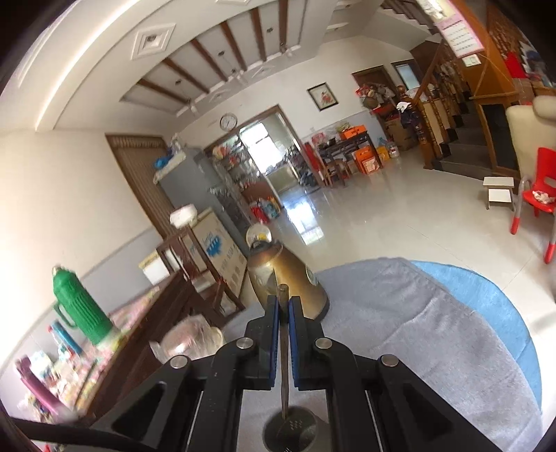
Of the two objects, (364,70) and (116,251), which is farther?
(364,70)

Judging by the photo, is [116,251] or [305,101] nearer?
[116,251]

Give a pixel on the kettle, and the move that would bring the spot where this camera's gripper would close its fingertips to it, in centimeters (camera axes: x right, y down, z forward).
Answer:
[295,281], offset (3.1, 4.1, 31.9)

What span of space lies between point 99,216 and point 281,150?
12.217 feet

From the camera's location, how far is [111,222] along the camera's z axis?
156.7 centimetres

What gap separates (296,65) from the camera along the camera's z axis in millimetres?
3230

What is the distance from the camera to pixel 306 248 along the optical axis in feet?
7.565

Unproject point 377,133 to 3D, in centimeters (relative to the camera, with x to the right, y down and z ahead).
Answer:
(205.0, -235.2, 374.9)

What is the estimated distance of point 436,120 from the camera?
187.1 centimetres

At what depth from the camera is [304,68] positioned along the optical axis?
10.682ft

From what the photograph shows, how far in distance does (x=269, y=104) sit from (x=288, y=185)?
185.1 cm

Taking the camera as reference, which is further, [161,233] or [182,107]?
[182,107]

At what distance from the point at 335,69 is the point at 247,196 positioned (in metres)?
3.402

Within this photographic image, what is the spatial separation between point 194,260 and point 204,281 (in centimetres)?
18.7

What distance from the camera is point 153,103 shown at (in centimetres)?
216.4

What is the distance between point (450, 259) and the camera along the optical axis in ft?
3.407

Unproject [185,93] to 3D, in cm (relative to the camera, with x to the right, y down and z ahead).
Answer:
(-151.2, -241.0, 252.9)

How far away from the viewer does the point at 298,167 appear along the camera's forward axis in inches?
173.94
